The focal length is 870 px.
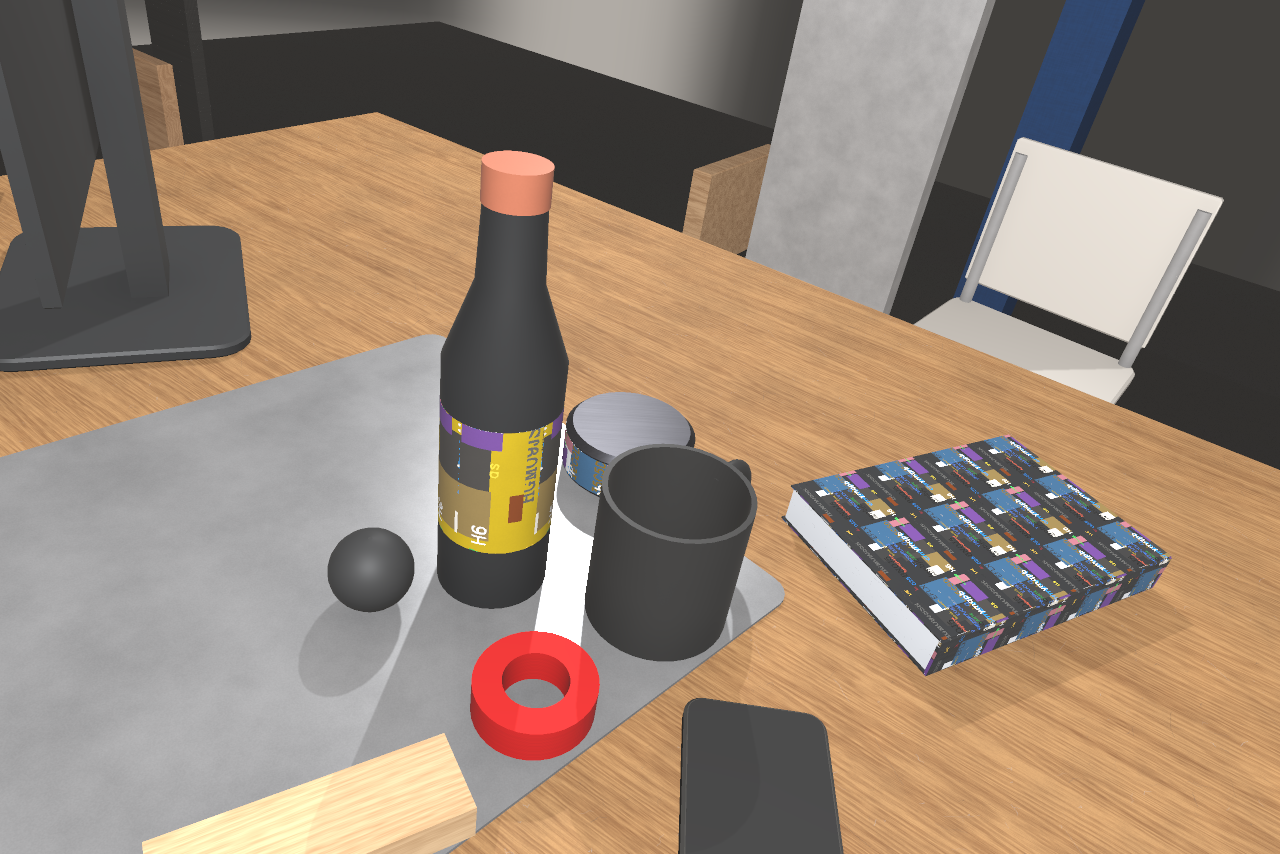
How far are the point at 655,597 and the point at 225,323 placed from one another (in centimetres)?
41.6

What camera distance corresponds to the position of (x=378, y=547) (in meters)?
0.433

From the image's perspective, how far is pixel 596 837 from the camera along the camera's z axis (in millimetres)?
371

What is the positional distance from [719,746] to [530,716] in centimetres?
9.0

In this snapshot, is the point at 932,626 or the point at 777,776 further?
the point at 932,626

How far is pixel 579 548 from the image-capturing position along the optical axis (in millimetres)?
514

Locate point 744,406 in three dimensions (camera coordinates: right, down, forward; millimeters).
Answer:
(81, -16, 675)

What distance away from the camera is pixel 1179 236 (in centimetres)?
179.7

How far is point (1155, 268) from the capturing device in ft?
6.055

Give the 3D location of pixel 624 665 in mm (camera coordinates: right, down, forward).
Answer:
(-8, 122, 447)

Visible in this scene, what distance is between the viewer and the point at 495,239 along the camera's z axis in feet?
1.199

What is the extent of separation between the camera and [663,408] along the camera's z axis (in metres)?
0.587

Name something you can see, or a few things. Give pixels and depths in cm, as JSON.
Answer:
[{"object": "bottle", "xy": [502, 397], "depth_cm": 39.0}, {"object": "book", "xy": [970, 548], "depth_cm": 52.6}]

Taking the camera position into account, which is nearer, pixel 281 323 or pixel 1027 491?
pixel 1027 491

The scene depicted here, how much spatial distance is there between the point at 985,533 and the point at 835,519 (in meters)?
0.096

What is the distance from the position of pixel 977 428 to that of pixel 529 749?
466mm

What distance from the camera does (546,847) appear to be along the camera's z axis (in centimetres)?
36.4

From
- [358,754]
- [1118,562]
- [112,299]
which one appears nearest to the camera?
[358,754]
